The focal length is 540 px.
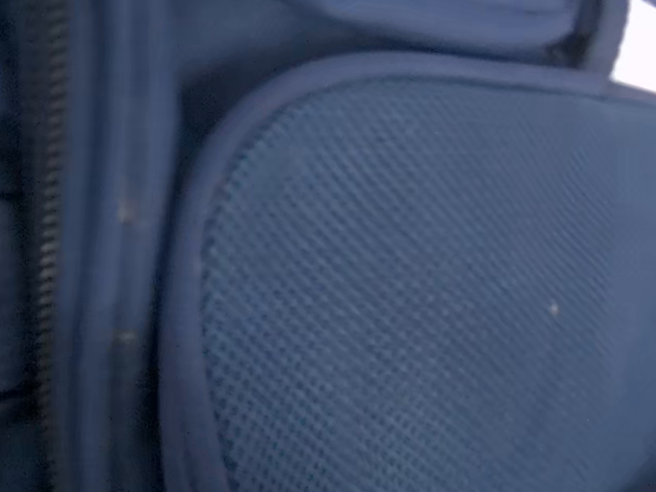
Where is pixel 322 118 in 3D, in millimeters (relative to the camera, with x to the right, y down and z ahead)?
(-2, -19, 89)

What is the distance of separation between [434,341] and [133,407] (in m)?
0.05

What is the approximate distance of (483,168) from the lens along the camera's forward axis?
114 mm

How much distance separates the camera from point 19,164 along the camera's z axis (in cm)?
7.6

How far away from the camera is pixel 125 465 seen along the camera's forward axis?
0.07 metres

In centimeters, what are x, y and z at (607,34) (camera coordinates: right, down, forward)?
(6.8, -4.9, 15.0)

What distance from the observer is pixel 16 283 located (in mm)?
76

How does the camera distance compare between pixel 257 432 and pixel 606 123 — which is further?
pixel 606 123

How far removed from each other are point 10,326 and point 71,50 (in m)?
0.04

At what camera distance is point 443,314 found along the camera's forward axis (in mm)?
103

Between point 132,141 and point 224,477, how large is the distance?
4.7 cm

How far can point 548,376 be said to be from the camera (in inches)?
4.64

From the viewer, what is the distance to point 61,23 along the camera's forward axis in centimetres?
6.9

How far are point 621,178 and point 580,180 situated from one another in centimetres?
1.7

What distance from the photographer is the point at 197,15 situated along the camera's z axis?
3.29 inches

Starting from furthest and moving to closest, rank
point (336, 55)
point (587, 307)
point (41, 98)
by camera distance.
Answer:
point (587, 307), point (336, 55), point (41, 98)

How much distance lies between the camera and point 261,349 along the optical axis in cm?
8.1

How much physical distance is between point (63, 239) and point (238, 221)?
0.084ft

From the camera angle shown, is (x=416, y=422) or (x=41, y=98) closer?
(x=41, y=98)

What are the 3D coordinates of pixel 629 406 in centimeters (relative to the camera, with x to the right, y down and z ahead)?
(6.8, 3.5, 13.4)

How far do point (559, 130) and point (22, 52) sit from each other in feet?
0.36

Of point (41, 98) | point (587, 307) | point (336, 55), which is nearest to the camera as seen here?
point (41, 98)
